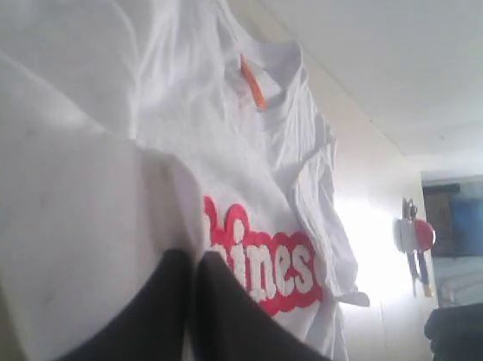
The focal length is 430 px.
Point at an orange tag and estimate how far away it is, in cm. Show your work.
Pixel: (244, 68)
Edges: (241, 58), (263, 109)
Size in pixels = √((263 − 241)² + (109 − 58)²) = 56 px
Real size ≈ 4.7 cm
Depth = focal length × real size / size in pixels = 430 × 4.7 / 56 = 36.1 cm
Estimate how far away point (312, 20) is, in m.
0.46
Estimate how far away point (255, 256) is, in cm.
32.9
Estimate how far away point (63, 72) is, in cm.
18.2
